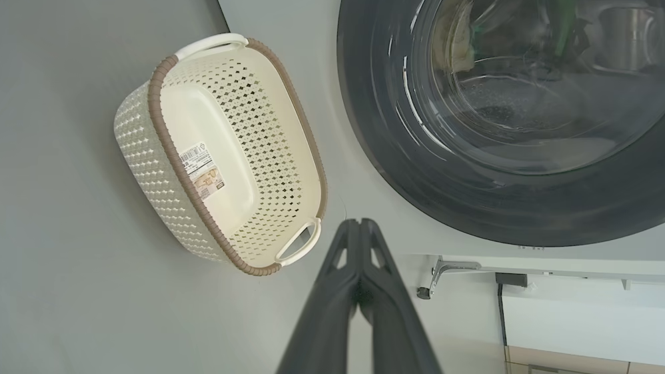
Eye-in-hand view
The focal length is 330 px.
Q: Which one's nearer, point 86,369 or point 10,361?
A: point 10,361
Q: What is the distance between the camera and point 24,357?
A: around 0.352 meters
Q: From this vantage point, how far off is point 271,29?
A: around 0.461 meters
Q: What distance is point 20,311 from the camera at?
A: around 0.356 meters
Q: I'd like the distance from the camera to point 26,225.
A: around 0.368 meters
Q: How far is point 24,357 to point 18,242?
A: around 0.122 meters
